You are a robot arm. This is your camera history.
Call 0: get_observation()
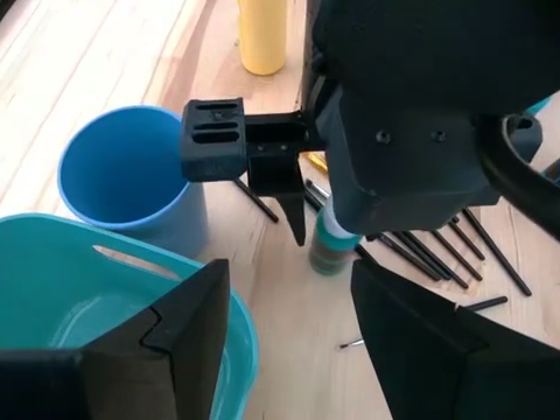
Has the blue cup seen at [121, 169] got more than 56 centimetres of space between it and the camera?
nope
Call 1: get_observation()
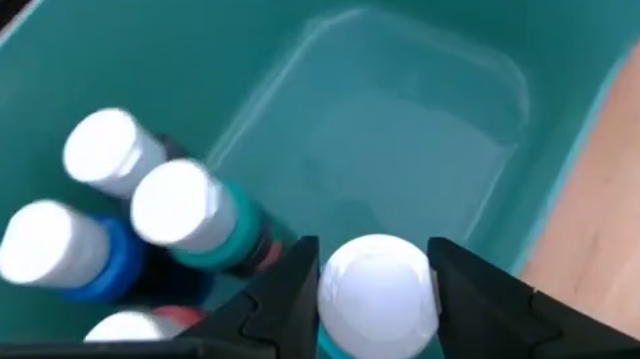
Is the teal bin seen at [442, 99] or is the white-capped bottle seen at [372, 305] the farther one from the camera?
teal bin
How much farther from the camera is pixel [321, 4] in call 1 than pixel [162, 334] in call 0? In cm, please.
19.6
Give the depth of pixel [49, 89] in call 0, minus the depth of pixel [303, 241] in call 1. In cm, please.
29.9
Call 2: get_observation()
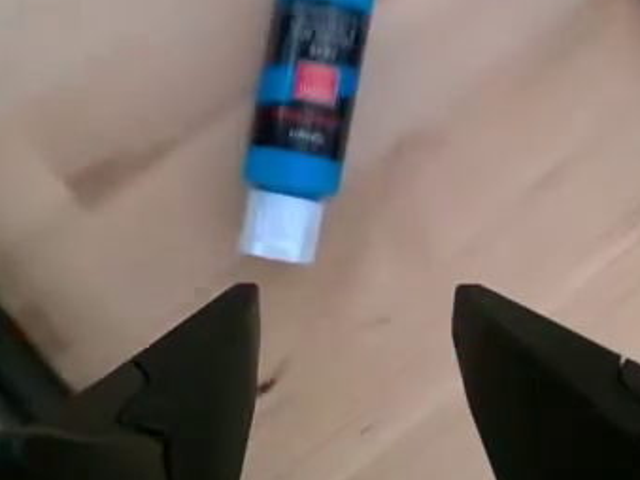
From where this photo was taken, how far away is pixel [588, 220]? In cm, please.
25.3
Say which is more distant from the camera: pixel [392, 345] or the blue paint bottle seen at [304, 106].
pixel [392, 345]
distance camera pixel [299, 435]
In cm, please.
23.8
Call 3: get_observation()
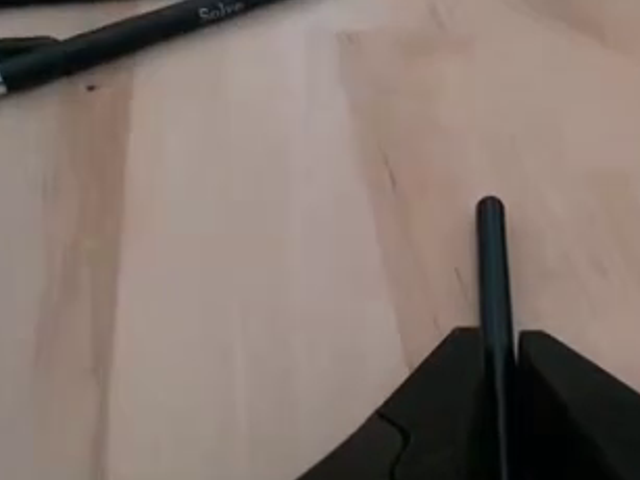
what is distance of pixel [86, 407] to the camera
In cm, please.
9.2
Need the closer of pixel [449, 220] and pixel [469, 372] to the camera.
pixel [469, 372]
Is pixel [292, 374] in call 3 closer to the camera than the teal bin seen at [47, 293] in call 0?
yep
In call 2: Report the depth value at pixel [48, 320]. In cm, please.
21.8
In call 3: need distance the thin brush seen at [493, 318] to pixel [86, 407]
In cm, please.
5.5
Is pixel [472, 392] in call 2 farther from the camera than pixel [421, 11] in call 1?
nope
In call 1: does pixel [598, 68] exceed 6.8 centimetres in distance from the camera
yep
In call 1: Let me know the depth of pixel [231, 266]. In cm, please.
15.5
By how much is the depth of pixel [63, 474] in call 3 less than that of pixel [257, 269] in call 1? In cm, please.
8.5
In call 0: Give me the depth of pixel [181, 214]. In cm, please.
22.8
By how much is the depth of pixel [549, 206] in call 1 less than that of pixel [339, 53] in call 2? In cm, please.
6.2
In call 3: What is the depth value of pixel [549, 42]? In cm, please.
13.5
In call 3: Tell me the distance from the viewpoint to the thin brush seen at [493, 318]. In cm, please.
9.5
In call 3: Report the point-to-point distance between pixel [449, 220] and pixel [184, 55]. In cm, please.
6.1
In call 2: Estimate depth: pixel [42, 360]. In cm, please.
21.5
